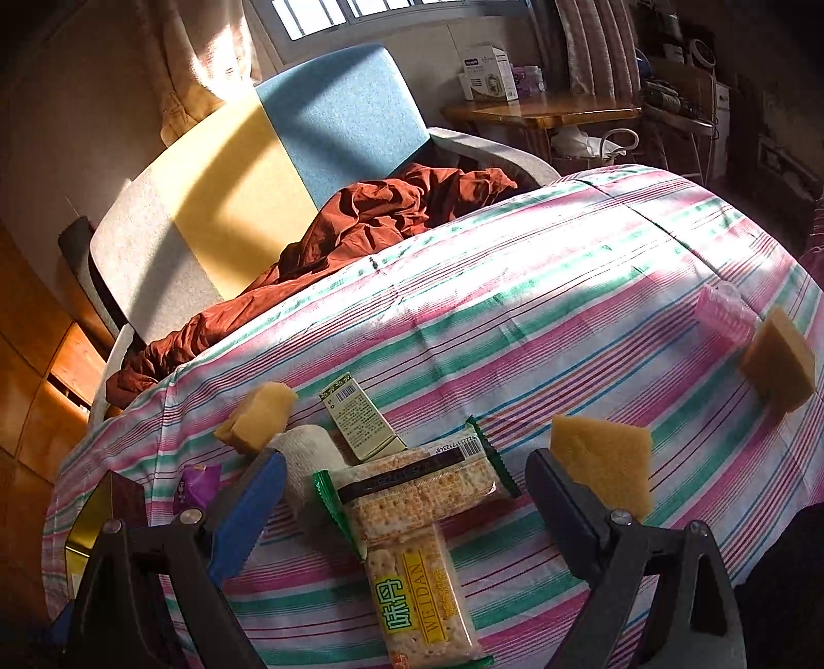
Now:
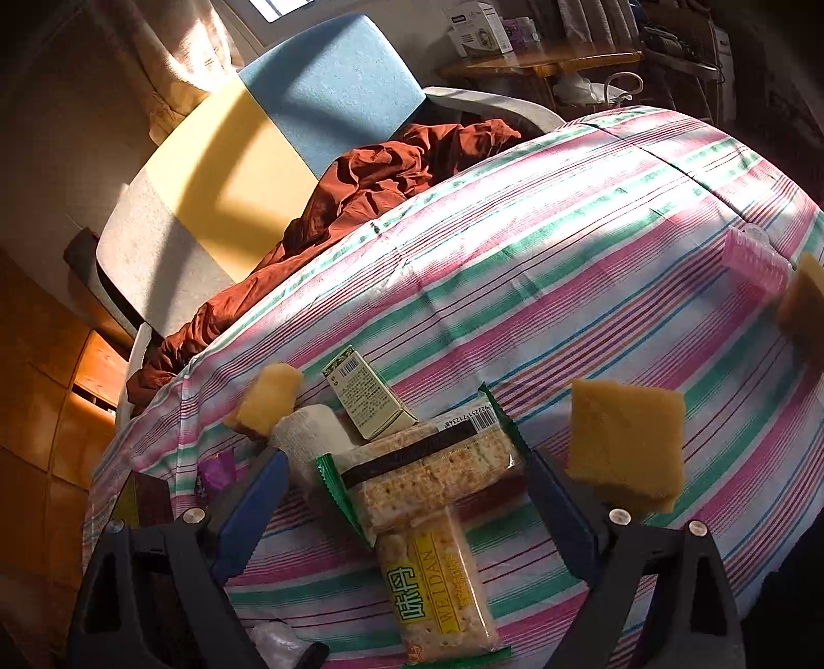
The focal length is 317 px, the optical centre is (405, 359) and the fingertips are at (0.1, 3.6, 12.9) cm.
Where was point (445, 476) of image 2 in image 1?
[435, 496]
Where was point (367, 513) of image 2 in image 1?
[362, 526]
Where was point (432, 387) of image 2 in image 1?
[421, 418]
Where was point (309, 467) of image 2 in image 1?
[304, 482]
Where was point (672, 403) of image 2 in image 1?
[642, 438]
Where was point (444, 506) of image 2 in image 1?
[431, 524]
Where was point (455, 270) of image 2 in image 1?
[448, 312]
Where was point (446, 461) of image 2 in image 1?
[436, 483]
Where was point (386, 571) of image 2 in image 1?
[374, 584]
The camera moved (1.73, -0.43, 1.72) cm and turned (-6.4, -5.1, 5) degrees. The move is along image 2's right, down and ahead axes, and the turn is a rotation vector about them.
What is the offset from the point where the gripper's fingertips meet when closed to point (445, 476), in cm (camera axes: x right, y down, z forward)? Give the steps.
Same point in image 1: (435, 496)
Lens distortion: small
With the camera's turn undone = (435, 496) rotated by (6.4, 5.1, -5) degrees = (472, 453)
Shift in x = 472 − 445 = 27 px
Pixels from centre = 472 − 405 = 67 px
Depth = (focal length × move right − pixels from centre × move ahead) ÷ shift = (317 × 1.73 − 67 × 1.72) ÷ 27 = (548.41 − 115.24) ÷ 27 = 433.17 ÷ 27 = 16.0 cm
Right of the camera ≈ 2.1 cm
Down from the camera ≈ 6.3 cm
From the fingertips = (right, down, depth) − fingertips = (2.1, 6.3, 16.0) − (0.1, 3.6, 12.9) = (2.0, 2.7, 3.1) cm
Between the fingers? no
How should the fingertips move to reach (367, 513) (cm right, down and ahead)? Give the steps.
Same point in image 1: (362, 526)
Lens distortion: significant, but it mostly cancels in the depth
With the camera's turn undone = (362, 526) rotated by (6.4, 5.1, -5) degrees = (404, 484)
Shift in x = 404 − 367 = 37 px
Pixels from centre = 404 − 405 = -1 px
Depth = (focal length × move right − pixels from centre × move ahead) ÷ shift = (317 × 1.73 − (-1) × 1.72) ÷ 37 = (548.41 − (-1.72)) ÷ 37 = 550.13 ÷ 37 = 14.9 cm
Right of the camera ≈ -1.9 cm
Down from the camera ≈ 7.9 cm
From the fingertips = (right, down, depth) − fingertips = (-1.9, 7.9, 14.9) − (0.1, 3.6, 12.9) = (-2.0, 4.3, 2.0) cm
Between the fingers? no
